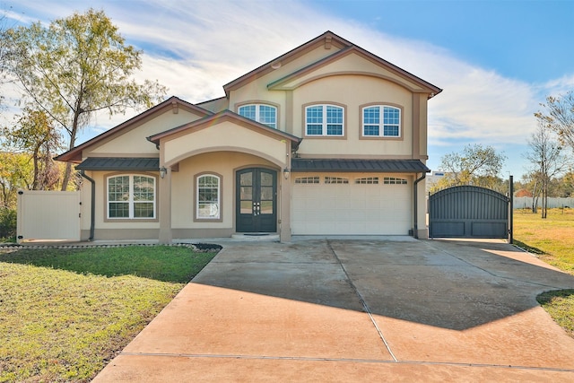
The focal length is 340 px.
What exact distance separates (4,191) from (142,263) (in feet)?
57.3

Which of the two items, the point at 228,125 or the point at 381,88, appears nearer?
the point at 228,125

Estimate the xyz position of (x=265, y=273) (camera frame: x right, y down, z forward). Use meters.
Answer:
(-0.51, 1.90, 7.82)

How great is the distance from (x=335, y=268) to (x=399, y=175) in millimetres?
7173

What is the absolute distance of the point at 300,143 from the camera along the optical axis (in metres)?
14.0

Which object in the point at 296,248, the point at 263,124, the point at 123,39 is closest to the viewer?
the point at 296,248

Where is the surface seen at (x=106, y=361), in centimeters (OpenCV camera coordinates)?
(-203, 190, 378)

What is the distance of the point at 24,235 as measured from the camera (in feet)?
41.1

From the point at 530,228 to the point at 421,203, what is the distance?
7.93m

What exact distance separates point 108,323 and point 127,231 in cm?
915

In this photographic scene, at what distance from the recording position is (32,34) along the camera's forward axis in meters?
18.6

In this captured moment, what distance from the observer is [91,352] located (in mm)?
3934

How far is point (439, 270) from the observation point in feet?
27.6

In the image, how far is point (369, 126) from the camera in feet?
46.1

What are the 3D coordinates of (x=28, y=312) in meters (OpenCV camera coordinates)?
(-3.96, 1.85, 5.14)

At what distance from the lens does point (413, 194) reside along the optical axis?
14.0m

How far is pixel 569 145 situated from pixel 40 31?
2783 centimetres

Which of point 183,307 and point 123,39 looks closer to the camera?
point 183,307

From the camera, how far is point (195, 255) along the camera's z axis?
997 centimetres

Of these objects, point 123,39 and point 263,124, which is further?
point 123,39

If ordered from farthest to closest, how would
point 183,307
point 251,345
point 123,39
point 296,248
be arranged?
point 123,39 → point 296,248 → point 183,307 → point 251,345

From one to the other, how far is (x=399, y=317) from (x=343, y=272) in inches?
111

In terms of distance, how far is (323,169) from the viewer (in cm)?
1296
